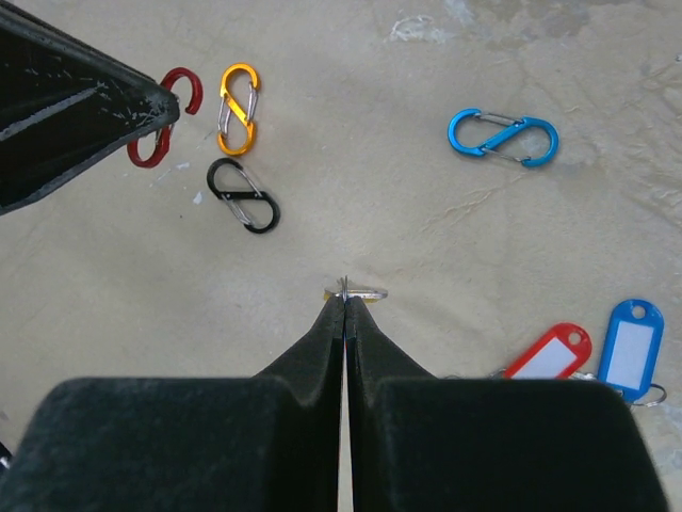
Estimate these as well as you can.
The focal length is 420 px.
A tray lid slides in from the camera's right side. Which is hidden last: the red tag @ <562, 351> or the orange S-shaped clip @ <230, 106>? The orange S-shaped clip.
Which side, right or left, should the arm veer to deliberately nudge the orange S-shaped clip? Left.
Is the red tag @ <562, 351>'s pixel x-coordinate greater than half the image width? Yes.
